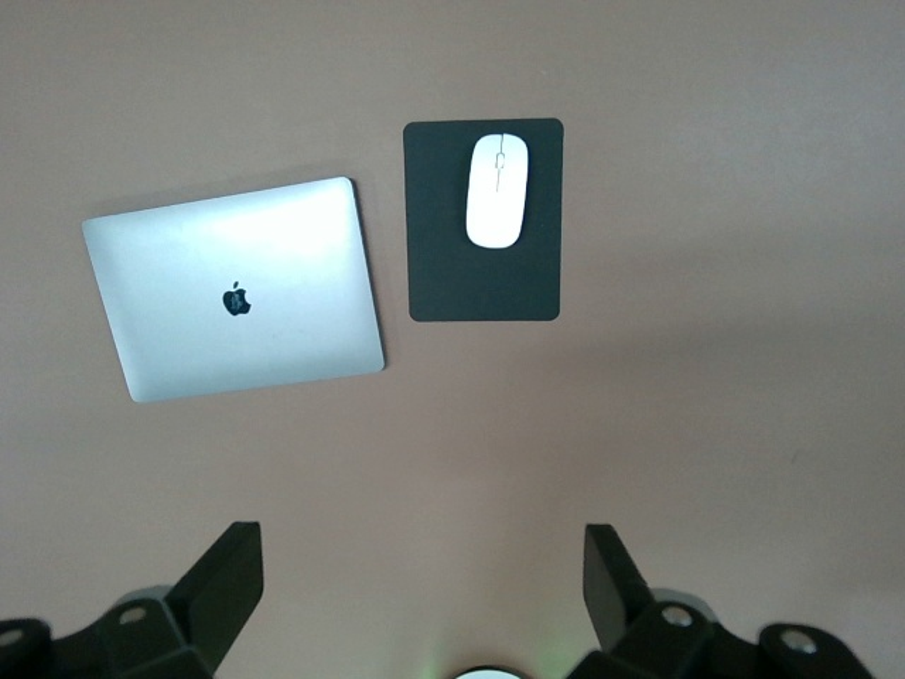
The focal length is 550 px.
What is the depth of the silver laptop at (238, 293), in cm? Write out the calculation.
Real size ≈ 30.3 cm
Opposite edges: (107, 316), (367, 272)
Size in the image = √((367 - 107)² + (316 - 272)²) = 264 px
Depth = focal length · real size / size in the image = 550 · 30.3 / 264 = 63.1 cm
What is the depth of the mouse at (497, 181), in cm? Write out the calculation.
Real size ≈ 11.4 cm
Opposite edges: (491, 248), (503, 133)
Size in the image = √((503 - 491)² + (248 - 133)²) = 116 px
Depth = focal length · real size / size in the image = 550 · 11.4 / 116 = 54.1 cm
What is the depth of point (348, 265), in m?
0.587
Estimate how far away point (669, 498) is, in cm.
64.0
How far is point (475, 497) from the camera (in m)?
0.650
